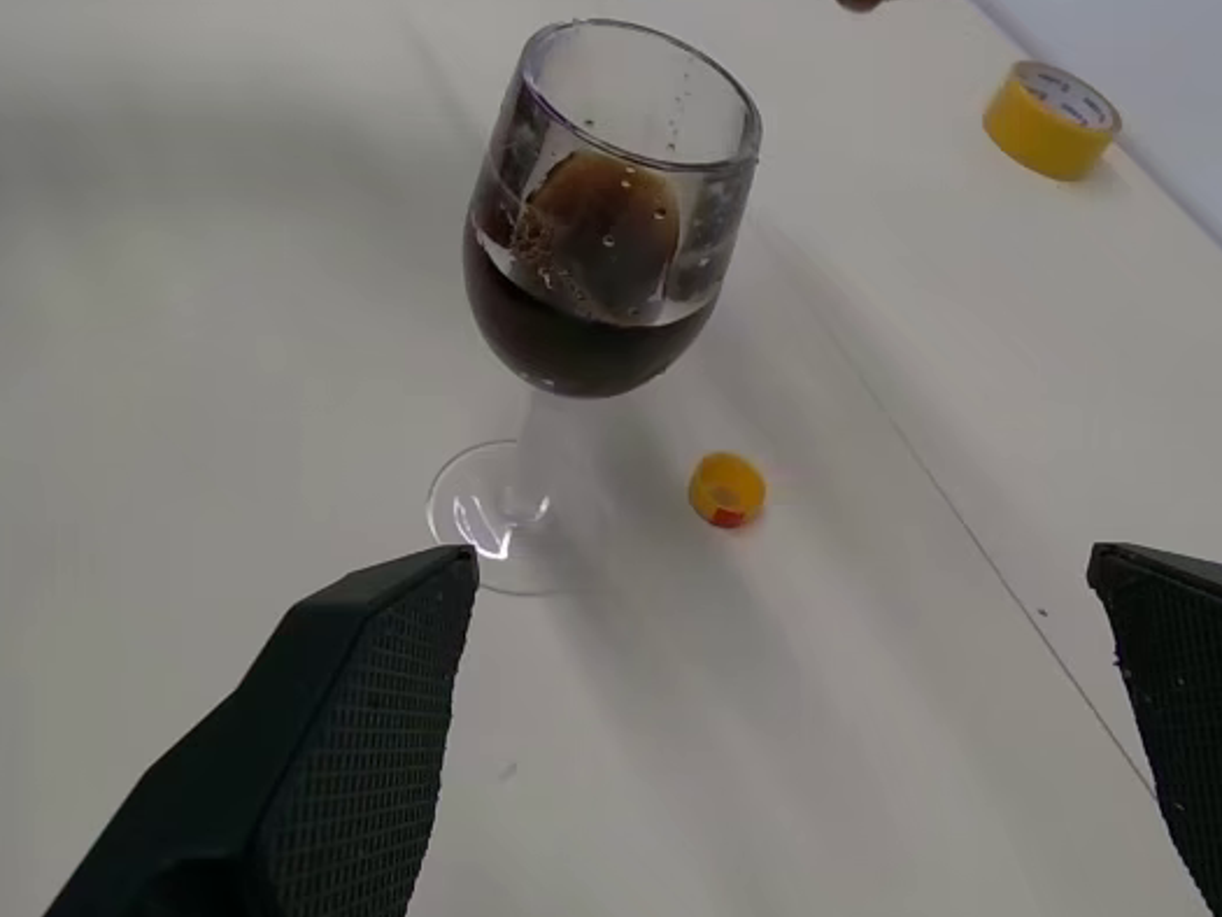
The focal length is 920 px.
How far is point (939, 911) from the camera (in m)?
0.300
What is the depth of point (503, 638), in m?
0.311
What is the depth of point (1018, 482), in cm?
44.5
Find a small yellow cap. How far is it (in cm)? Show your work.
Location: (727, 489)
Edge pixels: (689, 484), (765, 497)
Apparent size = sqrt((765 - 689)^2 + (497 - 484)^2) = 77 px
Real size: about 3.1 cm
Depth = focal length * real size / apparent size = 920 * 3.1 / 77 = 37.0 cm
